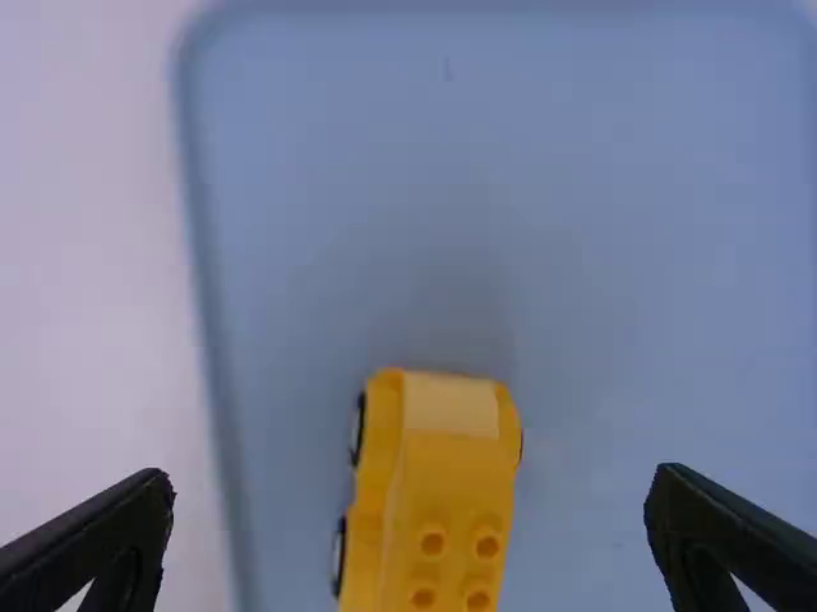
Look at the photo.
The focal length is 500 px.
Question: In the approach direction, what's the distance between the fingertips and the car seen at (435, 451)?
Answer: The car seen at (435, 451) is 4.8cm ahead.

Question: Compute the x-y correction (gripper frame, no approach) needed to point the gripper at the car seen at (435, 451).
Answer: It's 0.7cm right and 3.2cm down.

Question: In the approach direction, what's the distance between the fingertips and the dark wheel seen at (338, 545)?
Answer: The dark wheel seen at (338, 545) is 6.5cm ahead.

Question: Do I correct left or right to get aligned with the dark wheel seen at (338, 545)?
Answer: Left.

